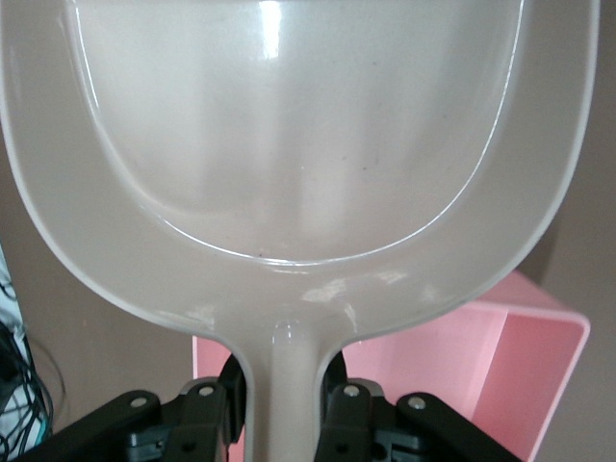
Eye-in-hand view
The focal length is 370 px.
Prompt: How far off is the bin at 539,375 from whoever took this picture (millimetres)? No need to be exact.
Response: Approximately 322 mm.

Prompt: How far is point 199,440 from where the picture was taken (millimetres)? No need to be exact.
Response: Approximately 88 mm.

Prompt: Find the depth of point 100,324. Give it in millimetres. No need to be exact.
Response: Approximately 444 mm.

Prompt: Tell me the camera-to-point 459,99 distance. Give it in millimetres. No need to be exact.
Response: Approximately 199 mm.

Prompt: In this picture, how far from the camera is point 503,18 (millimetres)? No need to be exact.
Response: Approximately 184 mm.

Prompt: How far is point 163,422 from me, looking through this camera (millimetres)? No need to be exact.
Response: Approximately 109 mm.

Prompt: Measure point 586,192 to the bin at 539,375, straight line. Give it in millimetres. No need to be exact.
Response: Approximately 179 mm.

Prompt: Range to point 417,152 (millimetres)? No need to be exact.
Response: Approximately 205 mm.

